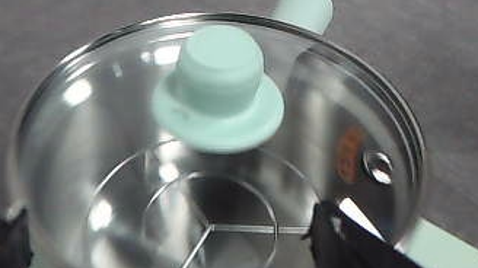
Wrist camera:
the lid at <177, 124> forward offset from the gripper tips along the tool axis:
112 mm.
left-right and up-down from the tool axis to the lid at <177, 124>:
Right: 1 mm and down: 33 mm.
